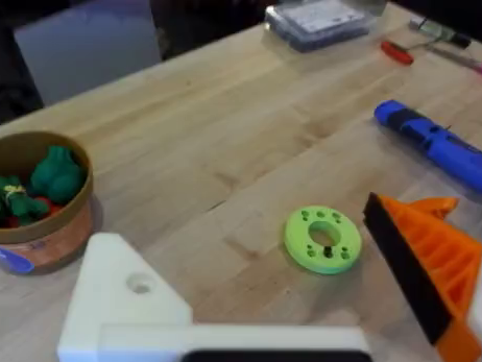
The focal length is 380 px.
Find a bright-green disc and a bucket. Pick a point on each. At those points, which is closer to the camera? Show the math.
Bright-green disc: pixel (329, 260), depth ≈ 42.7 cm
Bucket: pixel (33, 248), depth ≈ 37.5 cm
Compare the depths: 37.5 < 42.7
Closer to the camera: bucket
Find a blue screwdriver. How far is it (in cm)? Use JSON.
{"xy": [460, 160], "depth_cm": 52.1}
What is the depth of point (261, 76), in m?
0.694
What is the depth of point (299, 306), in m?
0.410
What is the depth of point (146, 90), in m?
0.655
